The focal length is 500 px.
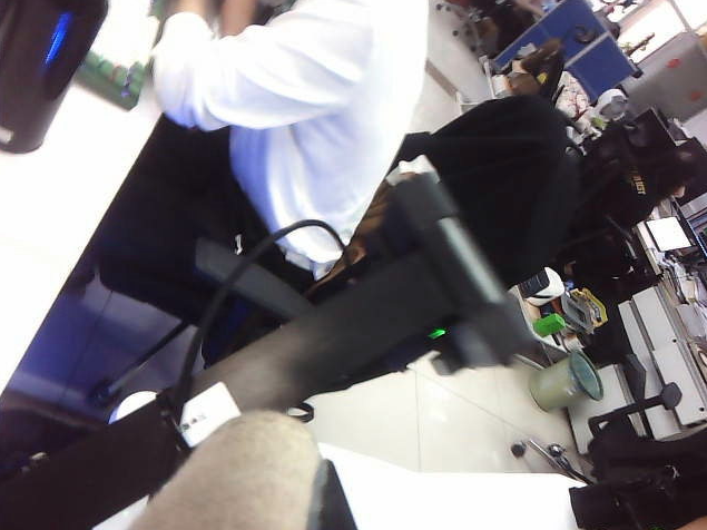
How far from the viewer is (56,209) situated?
1.841 feet

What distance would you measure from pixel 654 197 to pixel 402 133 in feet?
8.359

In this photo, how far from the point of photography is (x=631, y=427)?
7.328 feet

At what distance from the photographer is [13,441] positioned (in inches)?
41.64

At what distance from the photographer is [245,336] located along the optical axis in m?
0.971

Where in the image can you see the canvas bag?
(236, 477)

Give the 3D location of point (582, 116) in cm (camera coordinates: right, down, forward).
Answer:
(186.2, -120.7, 409.2)

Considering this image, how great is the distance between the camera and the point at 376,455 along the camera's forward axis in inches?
68.75

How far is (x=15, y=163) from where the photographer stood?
55.5 cm

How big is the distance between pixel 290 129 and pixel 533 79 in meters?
3.512

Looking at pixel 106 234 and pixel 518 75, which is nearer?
pixel 106 234

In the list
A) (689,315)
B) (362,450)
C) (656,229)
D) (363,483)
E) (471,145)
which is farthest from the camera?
(656,229)

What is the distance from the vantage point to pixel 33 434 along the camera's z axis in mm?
1081

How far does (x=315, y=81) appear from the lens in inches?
29.36

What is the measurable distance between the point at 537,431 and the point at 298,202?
216.0 cm

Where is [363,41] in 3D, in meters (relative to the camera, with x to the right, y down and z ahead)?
(0.015, -0.323, 0.733)

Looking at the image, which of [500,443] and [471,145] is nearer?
[471,145]

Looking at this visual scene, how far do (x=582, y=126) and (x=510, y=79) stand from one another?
69.3cm
